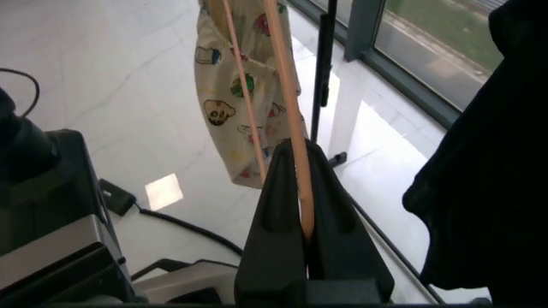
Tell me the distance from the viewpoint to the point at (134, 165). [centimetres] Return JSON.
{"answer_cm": 123}
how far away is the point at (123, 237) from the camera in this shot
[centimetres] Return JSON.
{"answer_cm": 102}
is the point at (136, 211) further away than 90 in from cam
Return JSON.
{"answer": false}
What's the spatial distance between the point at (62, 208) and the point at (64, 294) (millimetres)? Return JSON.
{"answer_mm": 122}
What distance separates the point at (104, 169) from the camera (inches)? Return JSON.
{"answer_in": 48}
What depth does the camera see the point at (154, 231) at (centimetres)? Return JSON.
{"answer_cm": 102}
